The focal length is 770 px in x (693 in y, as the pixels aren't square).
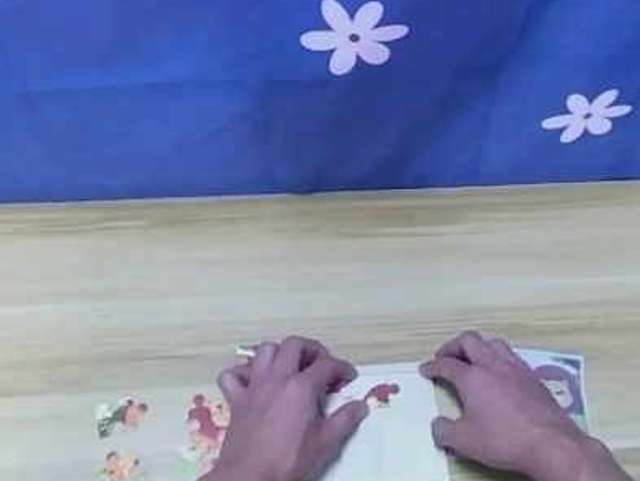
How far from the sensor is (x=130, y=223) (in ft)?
2.602

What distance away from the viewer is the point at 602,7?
605mm

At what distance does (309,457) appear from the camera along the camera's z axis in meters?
0.606

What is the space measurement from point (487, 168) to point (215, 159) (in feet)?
0.930

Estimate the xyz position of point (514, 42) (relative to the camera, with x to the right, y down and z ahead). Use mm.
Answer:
(168, -187, 633)

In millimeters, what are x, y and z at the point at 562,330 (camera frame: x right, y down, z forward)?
(225, 91, 729)

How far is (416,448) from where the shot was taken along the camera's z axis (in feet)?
2.198

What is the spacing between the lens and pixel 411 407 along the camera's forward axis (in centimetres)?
68.4

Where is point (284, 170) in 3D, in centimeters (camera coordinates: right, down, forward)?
(-3.5, -7.9, 78.1)

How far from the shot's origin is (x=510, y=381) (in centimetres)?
61.3

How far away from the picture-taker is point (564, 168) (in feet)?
2.625

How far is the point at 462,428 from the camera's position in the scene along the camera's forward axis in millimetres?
611

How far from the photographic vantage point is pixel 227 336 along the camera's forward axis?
2.339ft
